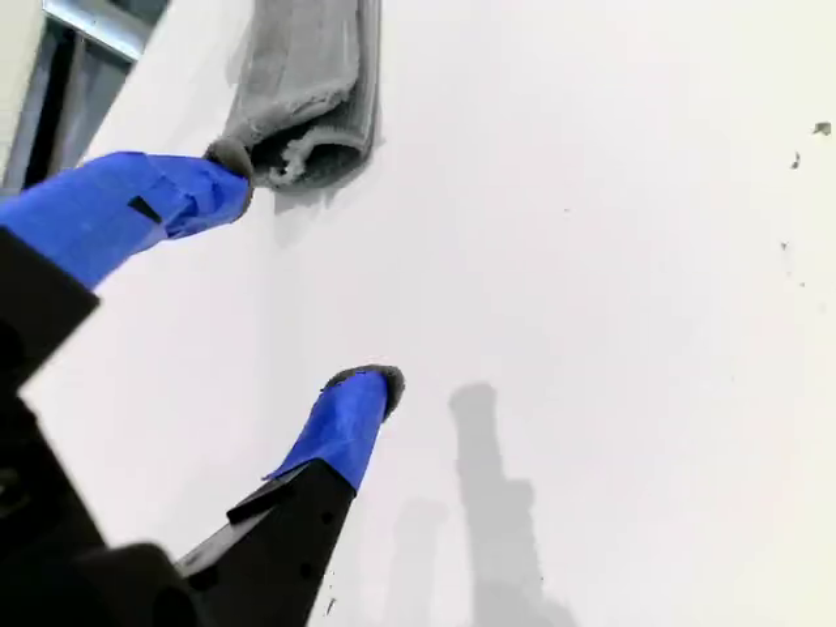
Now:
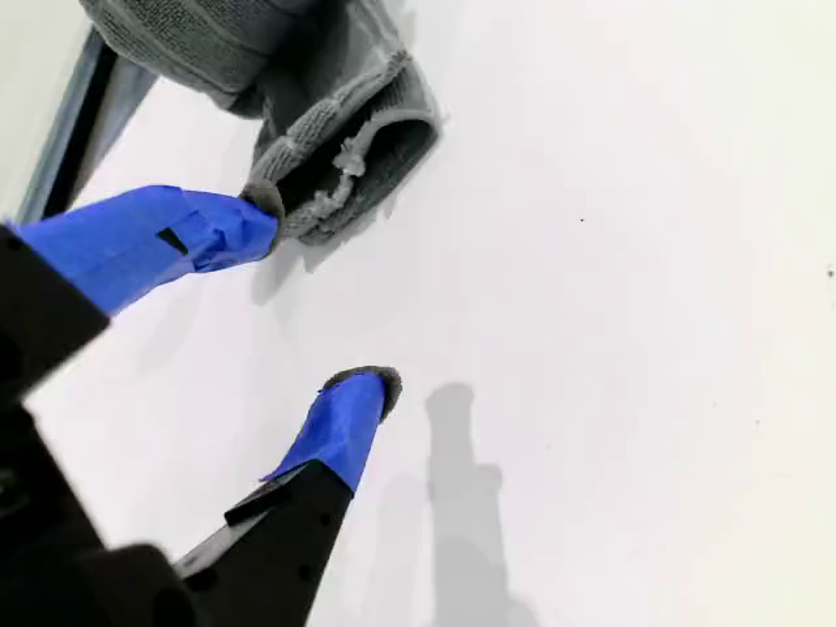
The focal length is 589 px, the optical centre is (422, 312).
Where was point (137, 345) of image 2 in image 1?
[149, 366]
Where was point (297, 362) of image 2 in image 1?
[316, 375]
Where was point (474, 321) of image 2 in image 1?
[493, 328]
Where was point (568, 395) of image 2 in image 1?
[591, 394]
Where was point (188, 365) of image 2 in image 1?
[204, 383]
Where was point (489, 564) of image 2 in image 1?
[521, 561]
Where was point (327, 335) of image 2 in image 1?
[345, 347]
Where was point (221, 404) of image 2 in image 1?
[240, 420]
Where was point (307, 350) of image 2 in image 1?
[326, 363]
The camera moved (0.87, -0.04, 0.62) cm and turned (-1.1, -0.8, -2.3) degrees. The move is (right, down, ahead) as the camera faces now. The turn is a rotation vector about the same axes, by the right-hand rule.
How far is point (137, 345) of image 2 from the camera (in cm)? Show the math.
Same point in image 1: (149, 366)
Lens distortion: small
Corrected for the turn = (149, 366) rotated by (1.1, 0.8, 2.3) degrees = (158, 344)
Disparity in x = 158 - 137 = 21 px
Pixels from centre = 158 - 422 = -264 px
Depth = (focal length * move right - pixels from centre * move ahead) / disparity = (589 * 0.87 - (-264) * 0.62) / 21 = (512.43 - (-163.68)) / 21 = 676.11 / 21 = 32.2 cm
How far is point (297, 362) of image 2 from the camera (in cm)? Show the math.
Same point in image 1: (316, 375)
Lens distortion: small
Corrected for the turn = (316, 375) rotated by (1.1, 0.8, 2.3) degrees = (322, 359)
Disparity in x = 322 - 297 = 25 px
Pixels from centre = 322 - 422 = -100 px
Depth = (focal length * move right - pixels from centre * move ahead) / disparity = (589 * 0.87 - (-100) * 0.62) / 25 = (512.43 - (-62)) / 25 = 574.43 / 25 = 23.0 cm
